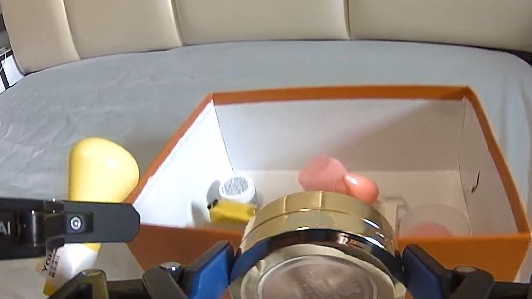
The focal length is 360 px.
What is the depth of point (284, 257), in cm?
11.4
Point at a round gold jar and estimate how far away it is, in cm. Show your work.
Position in the image: (318, 253)
Endpoints: (235, 266), (399, 266)
Span in the image = 399 − 235 = 164 px
Real span ≈ 5.6 cm
Depth = focal length × real span / span in the image = 360 × 5.6 / 164 = 12.3 cm
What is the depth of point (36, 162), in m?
0.548
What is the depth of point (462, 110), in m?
0.374
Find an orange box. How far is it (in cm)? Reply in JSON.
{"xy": [426, 144], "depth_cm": 40.7}
